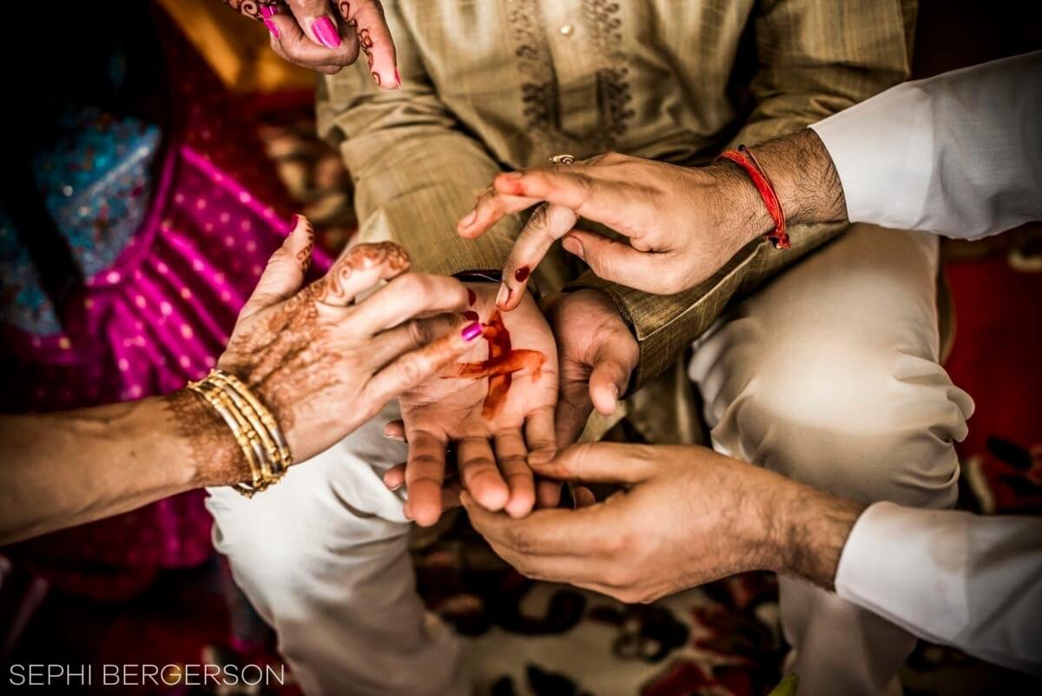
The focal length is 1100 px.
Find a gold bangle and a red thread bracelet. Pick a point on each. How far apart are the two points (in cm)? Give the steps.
Gold bangle: at (247, 428), depth ≈ 50.8 cm
Red thread bracelet: at (764, 193), depth ≈ 57.0 cm
Gap across the image ≈ 27.7 cm
Depth gap = 57.0 − 50.8 = 6.2 cm
Total distance = √(gap across the image² + depth gap²) = √(27.7² + 6.2²) = 28.4 cm
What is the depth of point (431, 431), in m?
0.55
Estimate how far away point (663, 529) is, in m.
0.49
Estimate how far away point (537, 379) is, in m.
0.57
